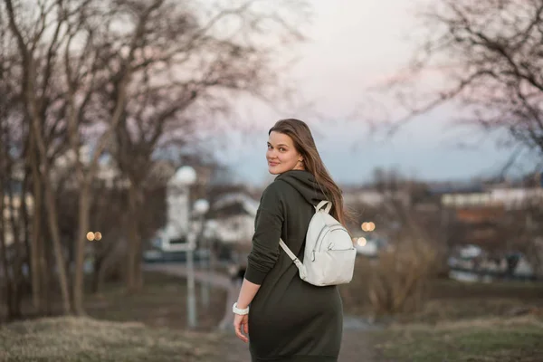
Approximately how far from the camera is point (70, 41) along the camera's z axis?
1320cm

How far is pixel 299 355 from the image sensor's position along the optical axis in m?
3.46

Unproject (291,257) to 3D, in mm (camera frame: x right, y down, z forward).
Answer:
(96, 361, 3455)

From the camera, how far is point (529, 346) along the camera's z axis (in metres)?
7.76

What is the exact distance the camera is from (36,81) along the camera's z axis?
1453cm

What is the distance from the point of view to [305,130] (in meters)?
3.59

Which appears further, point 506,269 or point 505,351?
point 506,269

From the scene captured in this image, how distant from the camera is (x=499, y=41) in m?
11.0

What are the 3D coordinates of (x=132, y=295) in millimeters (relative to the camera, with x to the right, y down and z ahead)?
(-4981, 4105, 26234)

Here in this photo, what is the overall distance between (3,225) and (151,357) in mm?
9064

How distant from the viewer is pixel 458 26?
1124 cm

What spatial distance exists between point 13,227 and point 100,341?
507 inches

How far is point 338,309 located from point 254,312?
0.42 metres

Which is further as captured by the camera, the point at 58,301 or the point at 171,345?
the point at 58,301

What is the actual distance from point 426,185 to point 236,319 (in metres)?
59.2

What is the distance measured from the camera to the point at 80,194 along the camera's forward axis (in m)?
14.1

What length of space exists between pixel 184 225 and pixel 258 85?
27907 mm

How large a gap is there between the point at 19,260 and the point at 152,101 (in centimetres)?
694

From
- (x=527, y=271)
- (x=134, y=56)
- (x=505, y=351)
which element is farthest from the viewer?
(x=527, y=271)

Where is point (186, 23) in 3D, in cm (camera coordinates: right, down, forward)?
(-186, -347, 1606)

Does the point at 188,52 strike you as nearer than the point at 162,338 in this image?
No

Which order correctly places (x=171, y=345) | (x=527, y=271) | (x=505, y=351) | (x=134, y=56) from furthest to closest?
(x=527, y=271) → (x=134, y=56) → (x=171, y=345) → (x=505, y=351)

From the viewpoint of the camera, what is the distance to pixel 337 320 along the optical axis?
3549 mm
